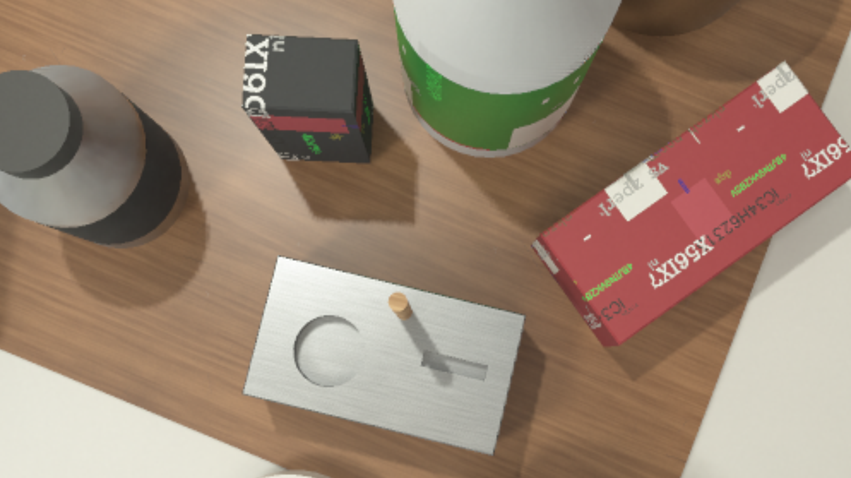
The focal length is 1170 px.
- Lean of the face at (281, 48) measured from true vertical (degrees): 90
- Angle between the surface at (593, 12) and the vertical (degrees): 30
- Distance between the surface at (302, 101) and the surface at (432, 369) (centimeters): 10
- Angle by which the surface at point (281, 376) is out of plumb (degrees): 90
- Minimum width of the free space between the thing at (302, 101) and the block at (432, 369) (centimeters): 4
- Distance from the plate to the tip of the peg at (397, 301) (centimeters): 7
